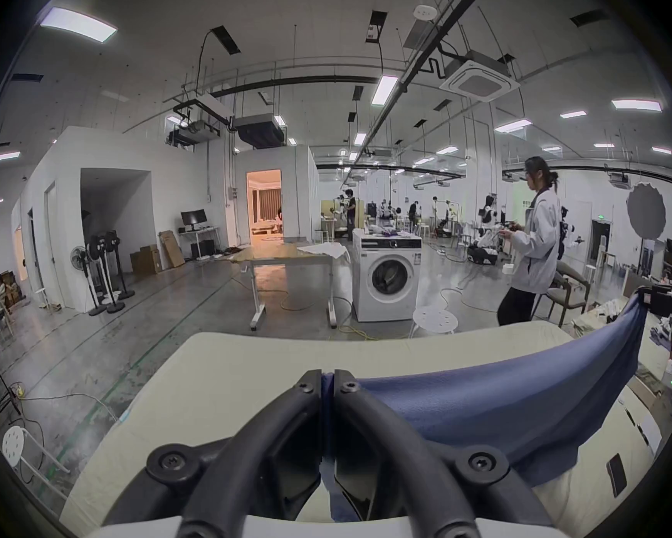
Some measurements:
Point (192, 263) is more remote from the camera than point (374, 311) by 2.5 m.
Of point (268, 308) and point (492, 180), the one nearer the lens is point (268, 308).
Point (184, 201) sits 4.8 m from the camera.
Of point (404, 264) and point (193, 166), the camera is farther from point (193, 166).
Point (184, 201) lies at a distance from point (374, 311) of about 5.6 m.
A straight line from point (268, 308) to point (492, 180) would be 7.5 m long.
